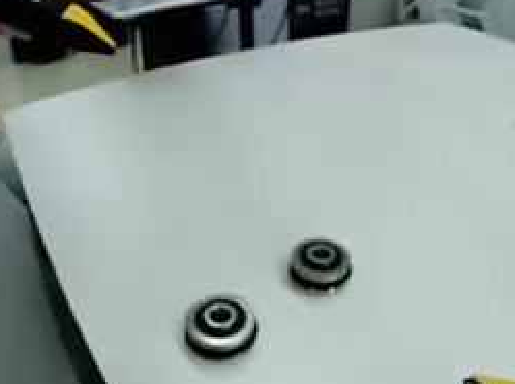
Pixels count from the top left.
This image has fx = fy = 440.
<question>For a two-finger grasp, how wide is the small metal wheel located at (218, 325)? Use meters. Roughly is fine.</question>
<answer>0.04 m</answer>
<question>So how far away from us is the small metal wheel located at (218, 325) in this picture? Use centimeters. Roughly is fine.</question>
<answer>25 cm</answer>
